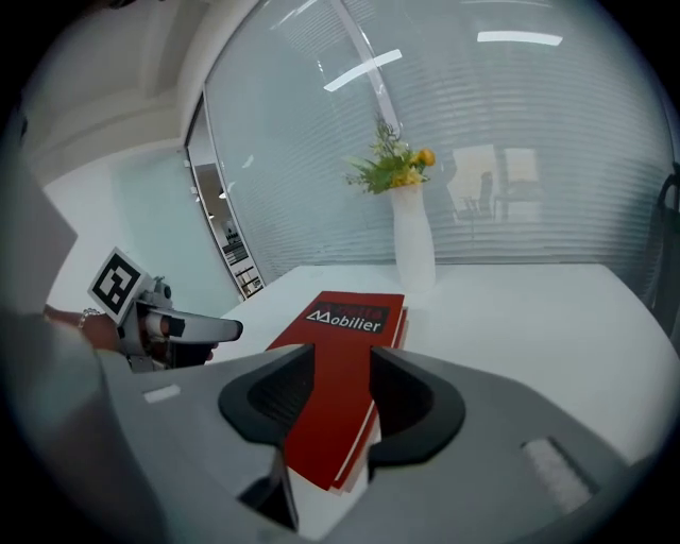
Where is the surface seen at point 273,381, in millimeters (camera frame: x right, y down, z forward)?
(-31, 52, 60)

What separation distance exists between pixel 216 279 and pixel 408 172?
7.105 ft

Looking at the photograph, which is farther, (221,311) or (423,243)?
(221,311)

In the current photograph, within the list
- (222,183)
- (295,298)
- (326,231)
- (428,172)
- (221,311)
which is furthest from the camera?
(221,311)

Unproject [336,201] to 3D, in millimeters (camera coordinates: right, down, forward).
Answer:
(-22, -227, 534)

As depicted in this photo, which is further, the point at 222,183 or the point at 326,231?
the point at 222,183

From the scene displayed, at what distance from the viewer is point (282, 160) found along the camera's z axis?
56.4cm

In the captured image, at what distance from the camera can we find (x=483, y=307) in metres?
0.241

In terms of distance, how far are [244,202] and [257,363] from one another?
3.337ft

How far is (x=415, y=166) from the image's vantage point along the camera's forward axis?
269mm

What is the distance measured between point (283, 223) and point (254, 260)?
0.489 m

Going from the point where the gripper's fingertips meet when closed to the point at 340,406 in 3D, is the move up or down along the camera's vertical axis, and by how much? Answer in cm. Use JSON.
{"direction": "down", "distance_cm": 8.2}

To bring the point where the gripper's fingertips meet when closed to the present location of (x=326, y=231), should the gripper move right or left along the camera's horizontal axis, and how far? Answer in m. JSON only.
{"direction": "left", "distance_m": 0.055}

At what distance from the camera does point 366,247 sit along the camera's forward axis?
556 mm

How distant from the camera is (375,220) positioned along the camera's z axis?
0.496 meters

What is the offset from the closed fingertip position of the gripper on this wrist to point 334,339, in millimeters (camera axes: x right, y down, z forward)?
(-5, 45, 98)

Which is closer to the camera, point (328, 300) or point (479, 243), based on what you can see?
point (328, 300)

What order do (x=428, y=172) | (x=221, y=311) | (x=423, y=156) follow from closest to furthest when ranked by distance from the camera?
1. (x=423, y=156)
2. (x=428, y=172)
3. (x=221, y=311)

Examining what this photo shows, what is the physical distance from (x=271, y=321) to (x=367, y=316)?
11.65 inches

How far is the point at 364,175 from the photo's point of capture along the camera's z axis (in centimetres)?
28.3

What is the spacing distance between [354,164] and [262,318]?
17.95 inches

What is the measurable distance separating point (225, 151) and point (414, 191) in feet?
3.674

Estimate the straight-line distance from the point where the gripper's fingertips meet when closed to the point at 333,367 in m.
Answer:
0.089

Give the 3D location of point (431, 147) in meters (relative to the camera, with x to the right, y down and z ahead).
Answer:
(0.226, -0.303, 0.319)

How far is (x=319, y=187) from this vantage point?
0.541 metres

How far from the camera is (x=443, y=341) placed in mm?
218

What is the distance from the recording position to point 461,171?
310 mm
